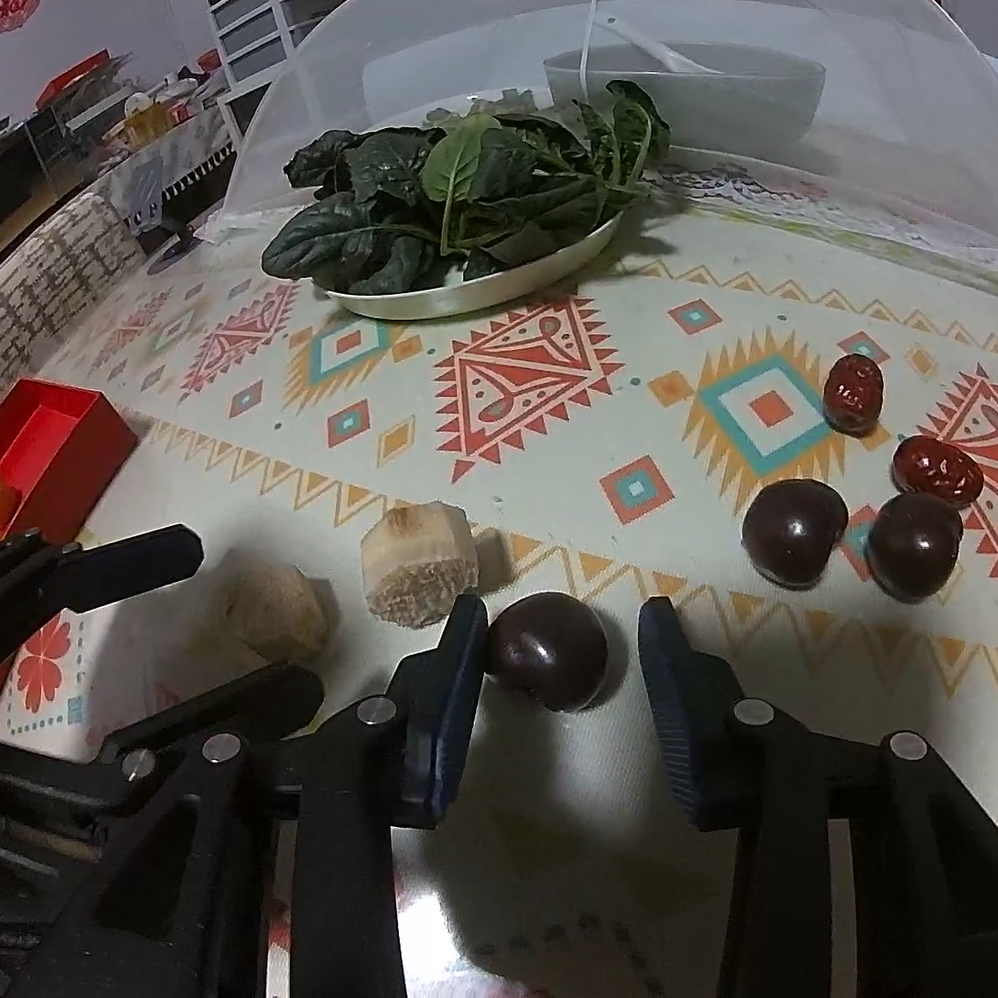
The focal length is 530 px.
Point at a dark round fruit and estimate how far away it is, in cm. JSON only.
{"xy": [549, 651], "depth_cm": 10.7}
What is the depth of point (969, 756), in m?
0.089
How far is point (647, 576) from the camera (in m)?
0.137
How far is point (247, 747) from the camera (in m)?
0.064
